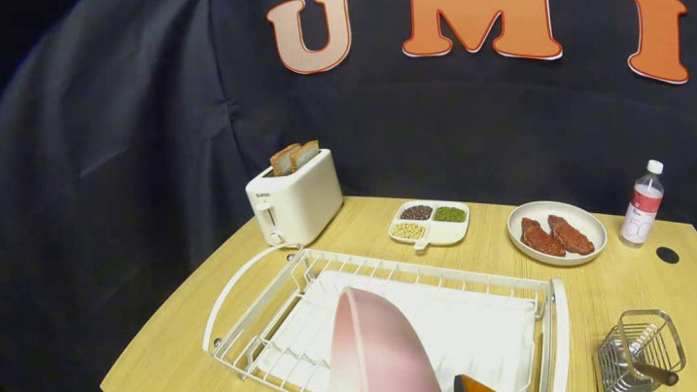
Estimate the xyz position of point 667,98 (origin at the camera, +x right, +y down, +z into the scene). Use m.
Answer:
(0.618, -0.290, 0.379)

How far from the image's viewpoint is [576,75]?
0.48 m

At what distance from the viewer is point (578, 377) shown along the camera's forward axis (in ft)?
0.76

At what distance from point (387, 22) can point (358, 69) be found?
0.498ft

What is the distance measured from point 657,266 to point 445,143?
0.55 m

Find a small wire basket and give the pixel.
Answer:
(637, 354)

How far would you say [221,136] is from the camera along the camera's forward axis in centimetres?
95.3

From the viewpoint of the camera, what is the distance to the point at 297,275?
0.51m

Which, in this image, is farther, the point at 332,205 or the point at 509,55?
the point at 332,205

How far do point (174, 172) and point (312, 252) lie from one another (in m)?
0.65

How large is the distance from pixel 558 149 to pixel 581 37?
30.2 cm

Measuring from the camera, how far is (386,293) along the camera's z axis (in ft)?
1.45

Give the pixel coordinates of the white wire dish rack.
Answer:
[279,301]

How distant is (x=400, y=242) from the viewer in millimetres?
581

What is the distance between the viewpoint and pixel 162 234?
86.2cm

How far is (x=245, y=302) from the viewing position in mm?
497

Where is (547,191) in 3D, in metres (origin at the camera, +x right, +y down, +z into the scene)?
(0.451, -0.029, 0.632)

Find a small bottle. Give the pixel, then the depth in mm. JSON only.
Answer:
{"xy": [644, 203], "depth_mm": 371}

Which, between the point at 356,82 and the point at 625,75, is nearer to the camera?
the point at 625,75

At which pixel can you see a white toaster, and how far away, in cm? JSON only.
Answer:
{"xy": [294, 198], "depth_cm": 57.6}

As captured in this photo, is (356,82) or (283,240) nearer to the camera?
(283,240)
